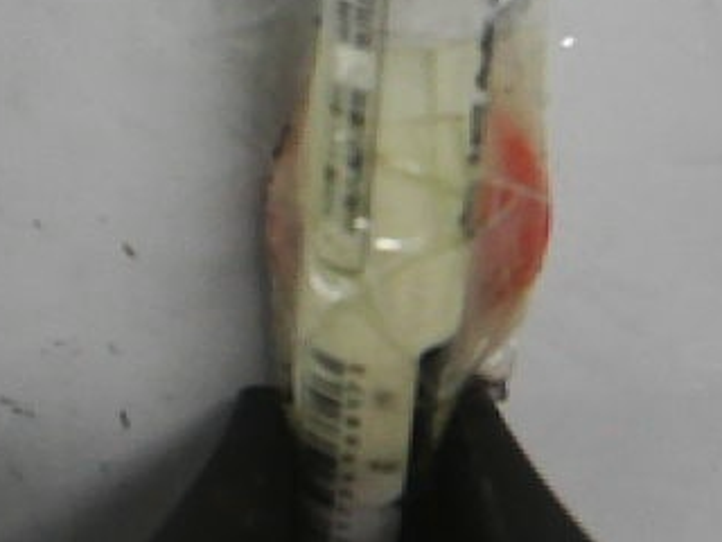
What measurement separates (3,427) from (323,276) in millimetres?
47

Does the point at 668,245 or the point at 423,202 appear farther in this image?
the point at 668,245

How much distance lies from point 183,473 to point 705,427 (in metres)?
0.063

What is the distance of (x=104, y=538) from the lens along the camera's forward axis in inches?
5.04

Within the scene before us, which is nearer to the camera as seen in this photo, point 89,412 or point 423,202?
point 423,202

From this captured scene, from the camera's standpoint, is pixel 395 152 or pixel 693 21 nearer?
pixel 395 152

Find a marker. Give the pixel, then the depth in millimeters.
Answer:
(411,111), 88 millimeters

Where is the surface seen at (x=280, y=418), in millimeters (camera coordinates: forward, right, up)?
(106, -7, -14)

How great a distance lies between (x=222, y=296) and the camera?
0.120m

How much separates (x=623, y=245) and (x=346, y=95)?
5.1cm

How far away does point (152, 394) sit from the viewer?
0.122 metres

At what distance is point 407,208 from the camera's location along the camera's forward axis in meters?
0.092

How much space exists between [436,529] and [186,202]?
0.135 feet

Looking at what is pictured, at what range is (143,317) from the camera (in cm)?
11.9

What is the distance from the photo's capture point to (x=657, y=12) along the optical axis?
119mm

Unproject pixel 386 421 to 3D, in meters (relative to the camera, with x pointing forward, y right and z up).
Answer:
(0.100, 0.002, -0.013)

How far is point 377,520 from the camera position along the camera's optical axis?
0.104 metres

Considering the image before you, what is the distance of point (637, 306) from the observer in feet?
0.431
